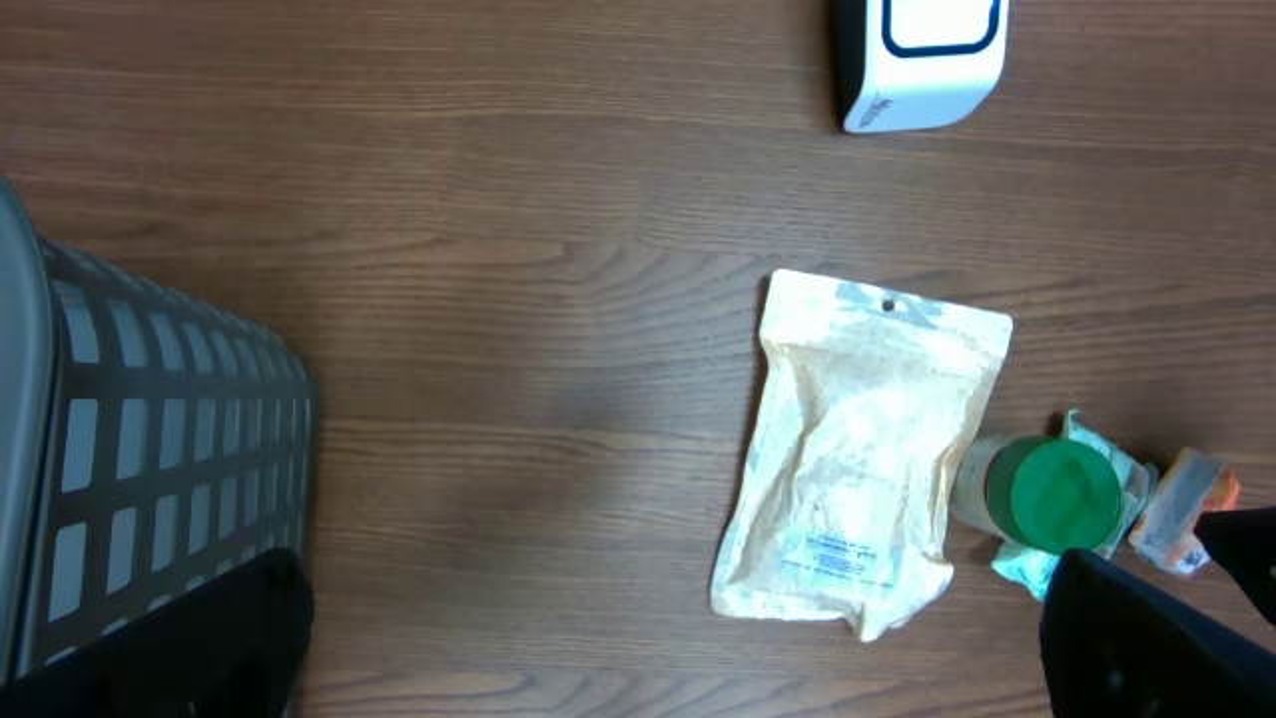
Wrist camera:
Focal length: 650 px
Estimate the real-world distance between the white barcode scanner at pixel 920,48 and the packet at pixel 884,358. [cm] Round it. 19 centimetres
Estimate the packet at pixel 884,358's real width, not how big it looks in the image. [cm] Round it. 13 centimetres
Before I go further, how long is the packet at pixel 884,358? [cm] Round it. 22 centimetres
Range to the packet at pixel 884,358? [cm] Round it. 42 centimetres
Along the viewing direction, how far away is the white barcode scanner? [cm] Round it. 38 centimetres
